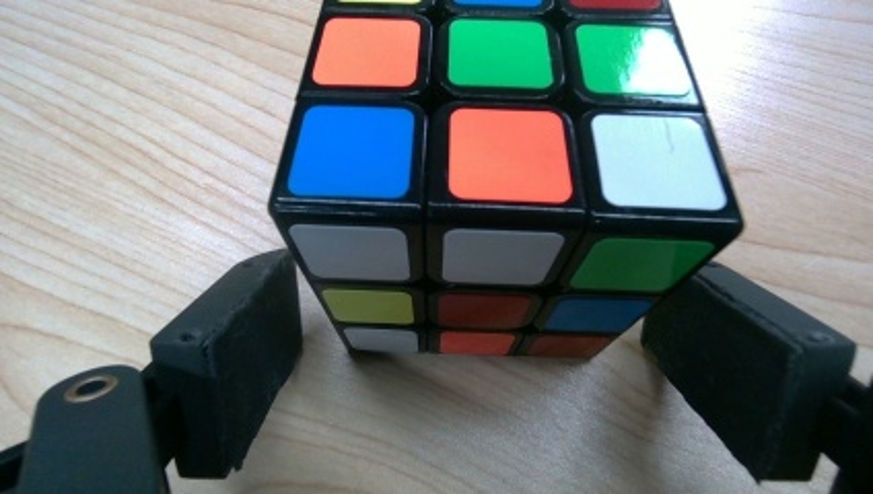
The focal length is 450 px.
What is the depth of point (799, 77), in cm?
14.5
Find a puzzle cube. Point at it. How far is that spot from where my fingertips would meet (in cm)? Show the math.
Where the fingertips would meet: at (470, 281), depth ≈ 11.2 cm
Puzzle cube: at (495, 175), depth ≈ 4.9 cm
Ahead = object depth − fingertip depth = 4.9 − 11.2 = -6.3 cm
Right of the fingertips ≈ -0.2 cm
Down from the fingertips ≈ -1.6 cm
Straight-line distance = √(ahead² + right² + down²) = √((-6.3)² + (-0.2)² + (-1.6)²) = 6.5 cm
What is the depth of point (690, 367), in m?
0.077
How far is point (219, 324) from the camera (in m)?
0.062
